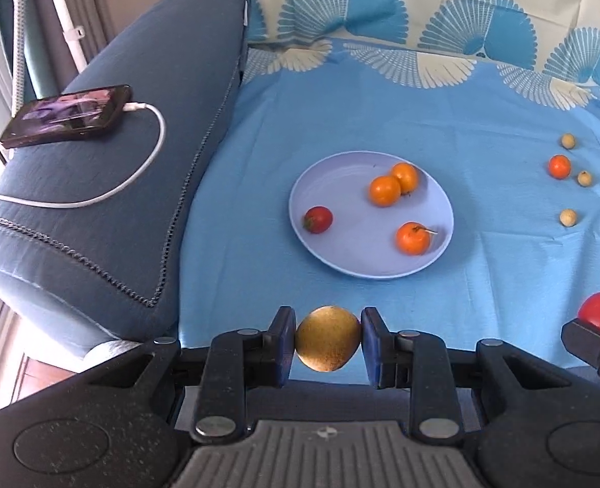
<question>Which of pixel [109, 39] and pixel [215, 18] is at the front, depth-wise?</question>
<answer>pixel [215, 18]</answer>
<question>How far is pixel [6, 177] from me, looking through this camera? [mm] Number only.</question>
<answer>281</answer>
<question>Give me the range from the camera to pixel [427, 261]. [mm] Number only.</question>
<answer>386</answer>
